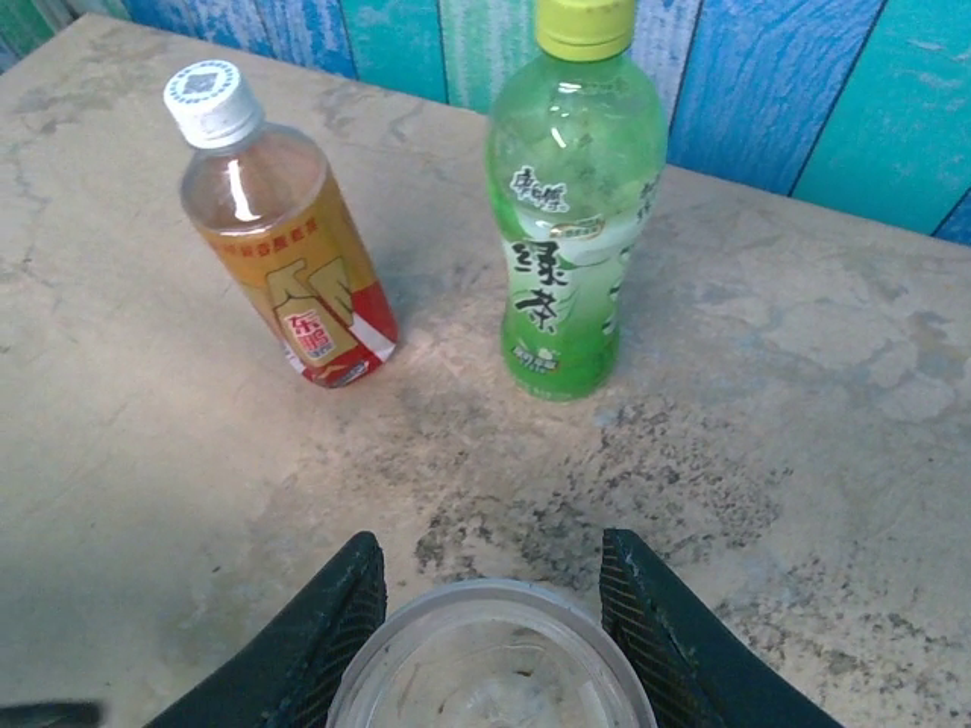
How wide does the hand have to open to take the white cap, in cm? Number only.
Answer:
2.9
how far away is the white cap near column 210, row 99 from the taller bottle near column 578, row 129
Answer in cm. Number only.
Answer:
13.3
